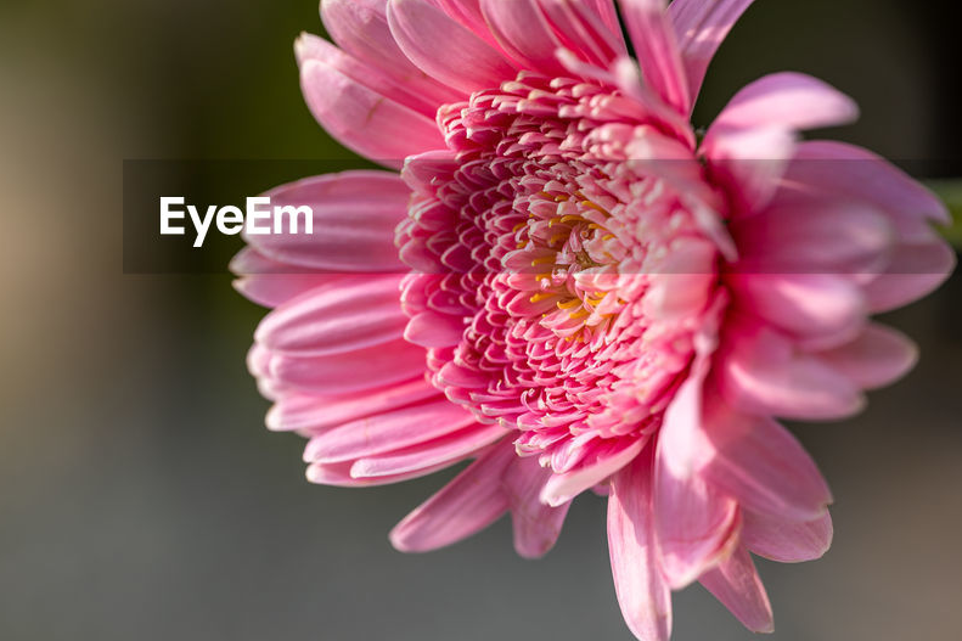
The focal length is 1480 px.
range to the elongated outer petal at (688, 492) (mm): 154
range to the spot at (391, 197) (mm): 187
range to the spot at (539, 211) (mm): 188
